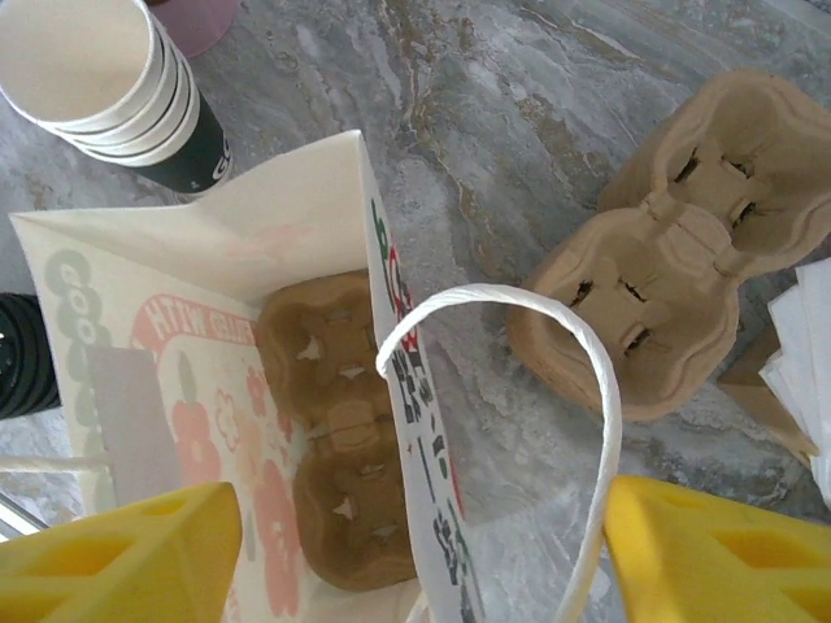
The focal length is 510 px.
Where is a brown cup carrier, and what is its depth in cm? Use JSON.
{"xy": [729, 184], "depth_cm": 32.5}
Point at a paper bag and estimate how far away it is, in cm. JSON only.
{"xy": [153, 292], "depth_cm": 21.4}
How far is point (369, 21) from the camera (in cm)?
43.9
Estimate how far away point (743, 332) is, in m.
0.413
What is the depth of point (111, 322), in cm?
18.2
